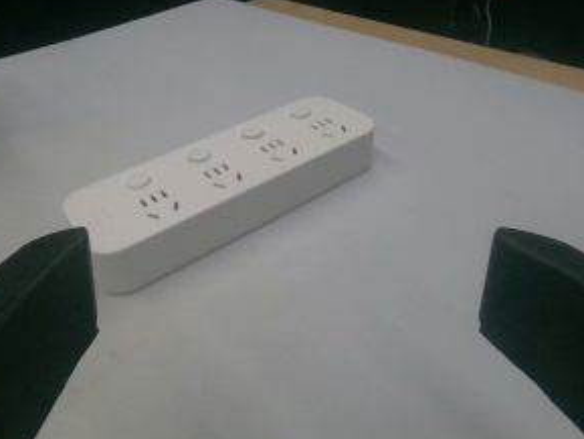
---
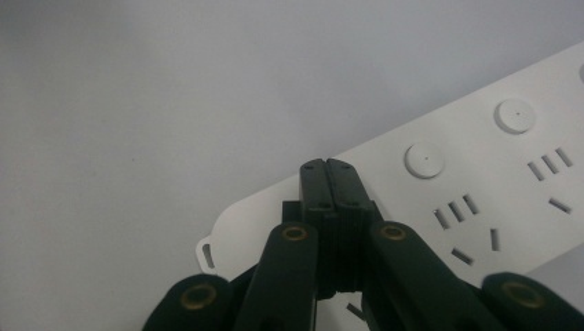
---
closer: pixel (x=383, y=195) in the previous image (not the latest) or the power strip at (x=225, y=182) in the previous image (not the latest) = power strip at (x=225, y=182) in the previous image (not the latest)
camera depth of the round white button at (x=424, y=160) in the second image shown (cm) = 11.9
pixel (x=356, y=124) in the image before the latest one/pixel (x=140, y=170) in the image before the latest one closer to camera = pixel (x=140, y=170) in the image before the latest one
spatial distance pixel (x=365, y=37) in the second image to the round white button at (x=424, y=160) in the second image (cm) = 9.4
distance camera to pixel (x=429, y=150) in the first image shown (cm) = 34.1
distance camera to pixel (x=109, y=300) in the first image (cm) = 22.7
